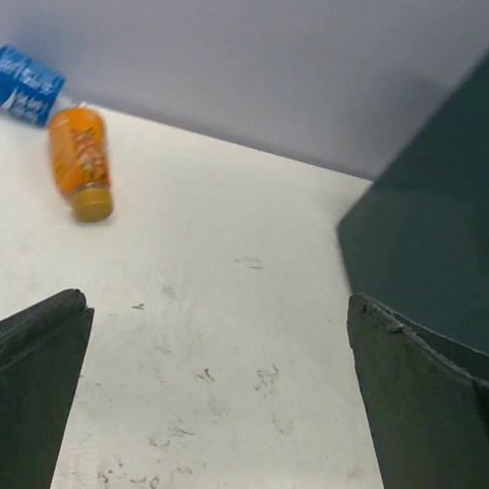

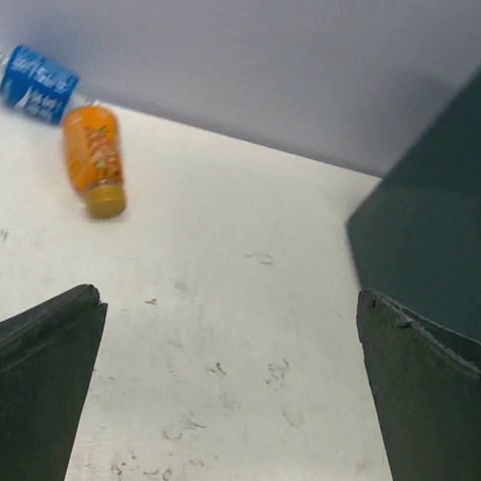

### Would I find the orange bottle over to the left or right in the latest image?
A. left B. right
A

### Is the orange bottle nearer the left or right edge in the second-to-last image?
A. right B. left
B

